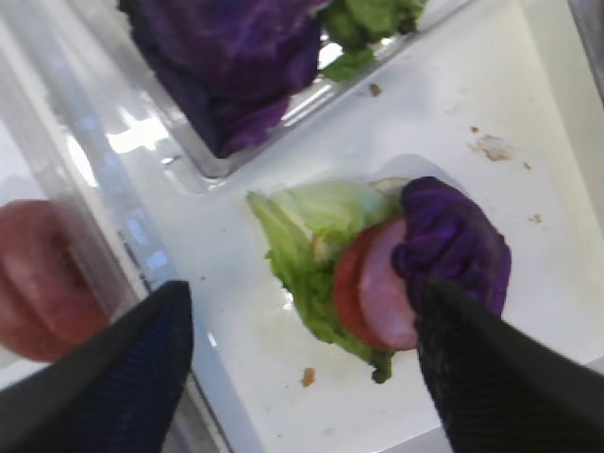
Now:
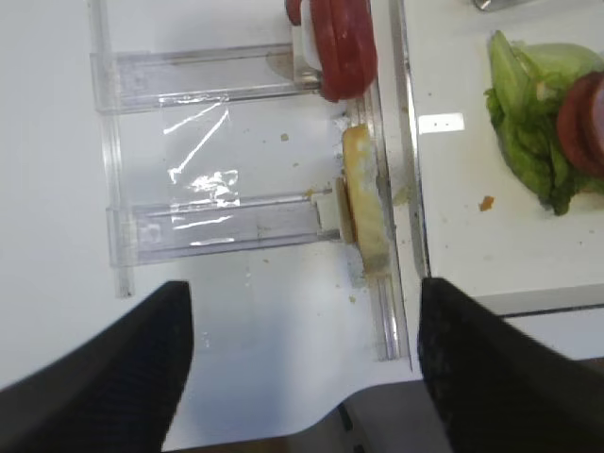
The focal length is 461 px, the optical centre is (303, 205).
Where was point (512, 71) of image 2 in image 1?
[285, 227]
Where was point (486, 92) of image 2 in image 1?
[267, 256]
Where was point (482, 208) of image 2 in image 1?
[305, 383]
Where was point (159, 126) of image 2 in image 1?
out of view
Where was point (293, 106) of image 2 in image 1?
hidden
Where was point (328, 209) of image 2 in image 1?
out of view
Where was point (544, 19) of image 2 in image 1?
[308, 145]
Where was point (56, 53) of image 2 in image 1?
out of view
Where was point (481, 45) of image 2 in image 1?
[243, 203]
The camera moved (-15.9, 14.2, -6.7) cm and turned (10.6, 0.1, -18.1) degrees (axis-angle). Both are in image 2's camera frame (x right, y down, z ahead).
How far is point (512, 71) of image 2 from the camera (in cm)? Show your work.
Same point in image 1: (285, 227)
Lens distortion: small
With the camera's turn undone = (285, 227) rotated by (-10.6, -0.1, 18.1) degrees = (264, 306)
Shift in x = 264 - 512 = -248 px
Pixels from centre = 264 - 303 = -39 px
Depth = (focal length × move right - pixels from centre × move ahead) / shift = (461 × (-15.9) - (-39) × (-6.7)) / (-248) = (-7329.9 - 261.3) / (-248) = -7591.2 / (-248) = 30.6 cm
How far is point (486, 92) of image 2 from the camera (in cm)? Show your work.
Same point in image 1: (267, 256)
Lens distortion: small
With the camera's turn undone = (267, 256) rotated by (-10.6, -0.1, 18.1) degrees = (237, 329)
Shift in x = 237 - 486 = -249 px
Pixels from centre = 237 - 303 = -66 px
Depth = (focal length × move right - pixels from centre × move ahead) / shift = (461 × (-15.9) - (-66) × (-6.7)) / (-249) = (-7329.9 - 442.2) / (-249) = -7772.1 / (-249) = 31.2 cm
